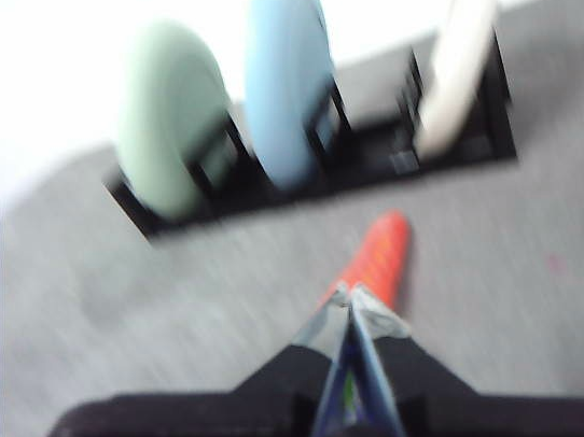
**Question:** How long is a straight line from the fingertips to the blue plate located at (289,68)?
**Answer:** 30.2 cm

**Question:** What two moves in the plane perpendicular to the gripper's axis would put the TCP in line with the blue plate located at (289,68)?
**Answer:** 5.0 cm left and 3.4 cm up

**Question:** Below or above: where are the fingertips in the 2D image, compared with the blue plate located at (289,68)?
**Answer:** below

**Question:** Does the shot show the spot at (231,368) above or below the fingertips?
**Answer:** below

